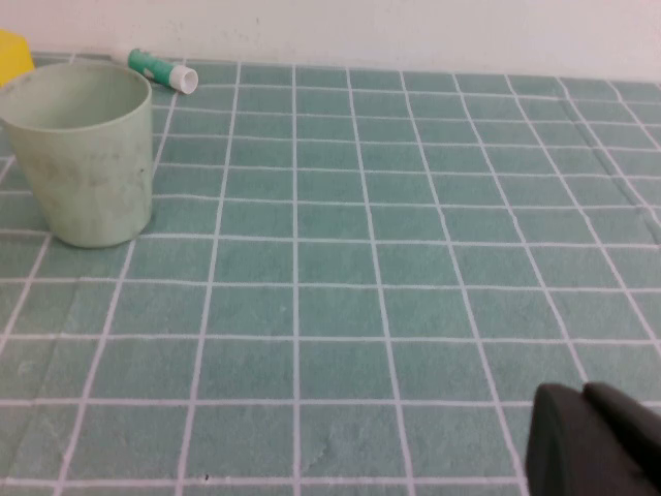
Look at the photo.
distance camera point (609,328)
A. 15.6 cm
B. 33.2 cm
B
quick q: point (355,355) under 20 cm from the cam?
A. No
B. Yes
A
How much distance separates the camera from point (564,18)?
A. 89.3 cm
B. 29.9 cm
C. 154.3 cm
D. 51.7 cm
D
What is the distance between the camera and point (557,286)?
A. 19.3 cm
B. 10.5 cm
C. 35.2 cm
C
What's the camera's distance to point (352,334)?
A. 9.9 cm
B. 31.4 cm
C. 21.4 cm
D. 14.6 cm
B
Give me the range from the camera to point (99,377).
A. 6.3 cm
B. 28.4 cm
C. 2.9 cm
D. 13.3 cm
B
